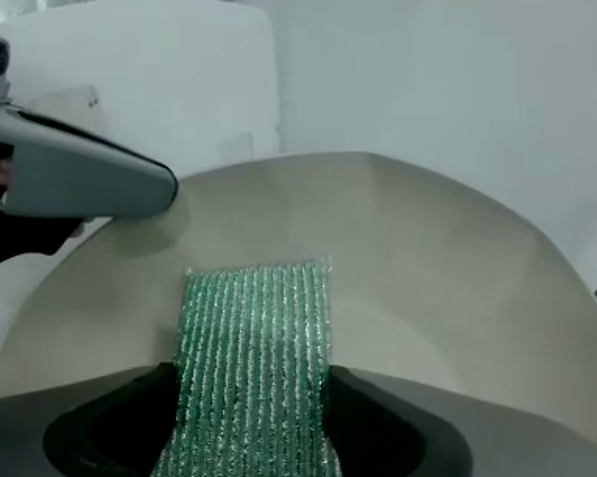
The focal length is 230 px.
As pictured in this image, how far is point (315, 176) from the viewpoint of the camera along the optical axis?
14.0 centimetres

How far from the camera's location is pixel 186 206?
0.391 ft

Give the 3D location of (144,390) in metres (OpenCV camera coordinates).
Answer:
(-0.048, 0.050, 0.056)

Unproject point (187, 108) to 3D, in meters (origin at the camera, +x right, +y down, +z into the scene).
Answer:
(-0.106, -0.134, 0.203)

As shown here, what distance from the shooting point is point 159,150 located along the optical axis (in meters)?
0.20

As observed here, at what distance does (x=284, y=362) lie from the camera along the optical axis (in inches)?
3.49

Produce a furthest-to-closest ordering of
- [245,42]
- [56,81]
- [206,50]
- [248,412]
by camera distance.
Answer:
[245,42], [206,50], [56,81], [248,412]

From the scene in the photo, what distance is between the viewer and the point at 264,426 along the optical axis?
7.3 centimetres

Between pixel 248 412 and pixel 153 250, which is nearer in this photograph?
pixel 248 412

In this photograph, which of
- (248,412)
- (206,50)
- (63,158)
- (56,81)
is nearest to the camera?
(63,158)

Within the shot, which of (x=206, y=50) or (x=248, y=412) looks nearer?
(x=248, y=412)

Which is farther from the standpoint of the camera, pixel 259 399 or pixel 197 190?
pixel 197 190

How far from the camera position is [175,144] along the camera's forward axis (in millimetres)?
208

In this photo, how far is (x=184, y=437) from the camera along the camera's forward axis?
0.07 m

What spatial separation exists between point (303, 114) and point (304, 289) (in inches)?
10.37

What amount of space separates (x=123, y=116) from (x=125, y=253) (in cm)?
14.3

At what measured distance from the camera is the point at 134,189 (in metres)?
0.09

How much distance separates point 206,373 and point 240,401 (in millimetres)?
18

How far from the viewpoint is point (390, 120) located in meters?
0.24

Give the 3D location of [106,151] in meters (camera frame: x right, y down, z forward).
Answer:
(-0.073, -0.036, 0.070)

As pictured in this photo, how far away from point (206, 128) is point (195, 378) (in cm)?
23.9
